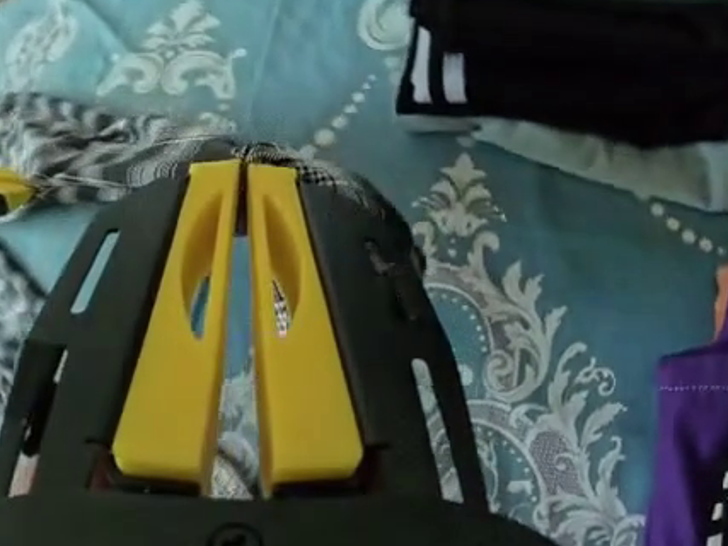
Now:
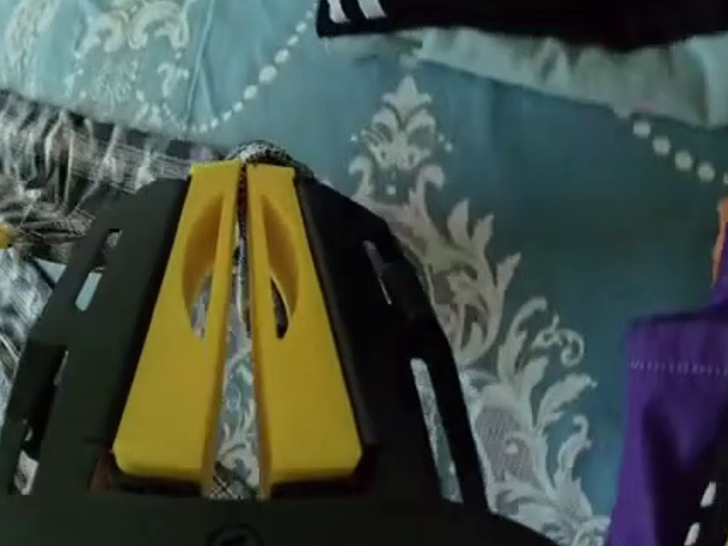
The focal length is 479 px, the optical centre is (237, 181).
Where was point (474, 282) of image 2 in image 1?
[527, 331]
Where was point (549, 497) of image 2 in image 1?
[592, 503]
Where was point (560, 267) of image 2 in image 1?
[596, 318]
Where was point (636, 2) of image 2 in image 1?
[663, 111]
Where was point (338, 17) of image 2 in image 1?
[422, 99]
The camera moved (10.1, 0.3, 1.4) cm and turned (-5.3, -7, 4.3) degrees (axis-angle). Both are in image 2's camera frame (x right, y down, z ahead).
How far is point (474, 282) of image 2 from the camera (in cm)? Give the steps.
In image 1: (527, 331)
Lens distortion: too large to triangulate
Depth by eye ≈ 24.8 cm
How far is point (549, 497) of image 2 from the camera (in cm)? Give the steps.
In image 1: (592, 503)
Lens distortion: too large to triangulate
Depth by eye ≈ 18.4 cm
